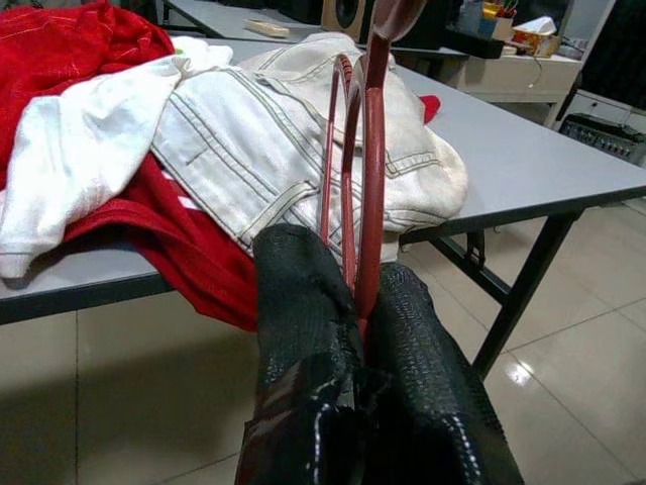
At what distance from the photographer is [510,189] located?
0.396 metres

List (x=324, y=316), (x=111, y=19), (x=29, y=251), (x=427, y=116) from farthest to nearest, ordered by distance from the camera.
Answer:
(x=427, y=116)
(x=111, y=19)
(x=29, y=251)
(x=324, y=316)

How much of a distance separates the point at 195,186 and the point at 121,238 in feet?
0.170

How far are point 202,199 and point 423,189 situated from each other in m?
0.143

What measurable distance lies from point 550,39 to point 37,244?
146.0 cm

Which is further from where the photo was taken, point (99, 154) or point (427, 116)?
point (427, 116)

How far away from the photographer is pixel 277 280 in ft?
0.240

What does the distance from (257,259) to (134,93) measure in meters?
0.227

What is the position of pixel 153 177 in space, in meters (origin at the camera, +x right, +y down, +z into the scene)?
(-0.098, -0.037, 0.242)

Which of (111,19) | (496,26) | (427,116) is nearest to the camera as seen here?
(111,19)

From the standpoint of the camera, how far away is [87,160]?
0.231m

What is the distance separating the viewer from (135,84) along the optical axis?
26.7 centimetres

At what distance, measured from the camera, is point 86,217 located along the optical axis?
219 mm

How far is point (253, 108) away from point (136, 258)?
120mm

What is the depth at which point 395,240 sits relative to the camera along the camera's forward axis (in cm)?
26.9

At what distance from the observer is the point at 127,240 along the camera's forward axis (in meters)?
0.239

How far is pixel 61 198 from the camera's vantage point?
0.695 feet

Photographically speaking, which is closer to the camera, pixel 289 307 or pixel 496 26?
pixel 289 307

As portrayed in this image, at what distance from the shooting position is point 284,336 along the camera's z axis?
64mm

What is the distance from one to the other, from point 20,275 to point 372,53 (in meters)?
0.206

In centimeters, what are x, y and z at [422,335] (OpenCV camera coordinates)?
(1.6, 1.5, 6.7)

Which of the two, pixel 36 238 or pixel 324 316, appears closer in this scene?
pixel 324 316

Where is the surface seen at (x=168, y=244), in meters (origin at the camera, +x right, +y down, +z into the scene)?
(-0.083, 0.002, 0.224)
